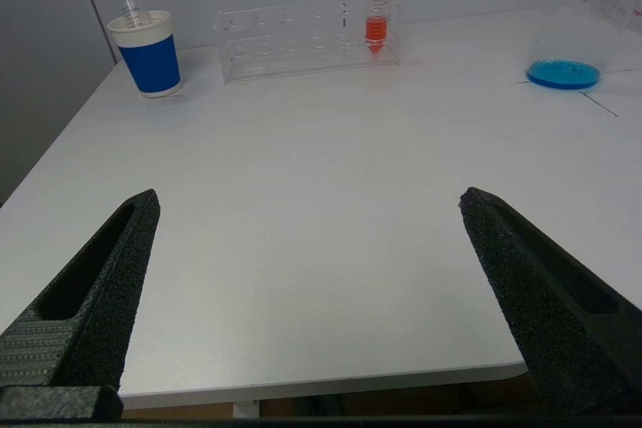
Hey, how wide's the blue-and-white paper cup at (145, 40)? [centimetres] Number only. 6.5
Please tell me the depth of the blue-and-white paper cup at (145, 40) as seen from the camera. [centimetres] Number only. 47.0
